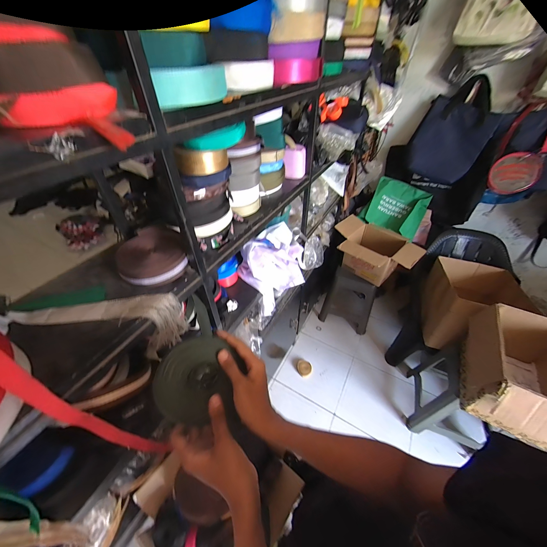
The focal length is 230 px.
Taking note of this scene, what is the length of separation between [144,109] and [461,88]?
151.7 centimetres

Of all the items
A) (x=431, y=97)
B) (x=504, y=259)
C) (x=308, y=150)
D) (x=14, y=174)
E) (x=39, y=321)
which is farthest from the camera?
(x=504, y=259)

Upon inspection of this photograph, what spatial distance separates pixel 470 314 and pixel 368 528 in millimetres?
971

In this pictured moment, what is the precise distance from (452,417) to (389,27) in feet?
6.236

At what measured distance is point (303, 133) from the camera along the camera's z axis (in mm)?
823

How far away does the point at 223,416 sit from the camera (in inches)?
12.44

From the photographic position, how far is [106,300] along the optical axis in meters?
0.416

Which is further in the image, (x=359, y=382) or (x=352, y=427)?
(x=359, y=382)

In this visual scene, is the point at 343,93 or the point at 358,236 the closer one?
the point at 343,93

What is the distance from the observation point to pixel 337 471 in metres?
0.333

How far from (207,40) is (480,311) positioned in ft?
4.208

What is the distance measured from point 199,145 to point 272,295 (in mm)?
522

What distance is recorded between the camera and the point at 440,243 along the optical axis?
1.460 metres

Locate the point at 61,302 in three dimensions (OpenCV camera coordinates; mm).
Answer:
(-378, 51, 415)

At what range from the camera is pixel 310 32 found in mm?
501

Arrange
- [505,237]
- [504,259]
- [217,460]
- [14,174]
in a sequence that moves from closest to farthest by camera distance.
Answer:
[14,174]
[217,460]
[504,259]
[505,237]

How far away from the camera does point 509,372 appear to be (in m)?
1.003

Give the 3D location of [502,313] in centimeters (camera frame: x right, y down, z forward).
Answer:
(94.3, 16.5, 96.0)

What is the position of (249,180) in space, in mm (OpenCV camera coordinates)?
(-61, -236, 587)

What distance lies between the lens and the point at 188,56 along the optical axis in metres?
0.327

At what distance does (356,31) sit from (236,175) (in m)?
0.714

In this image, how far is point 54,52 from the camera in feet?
0.760

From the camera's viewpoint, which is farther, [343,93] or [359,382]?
[359,382]
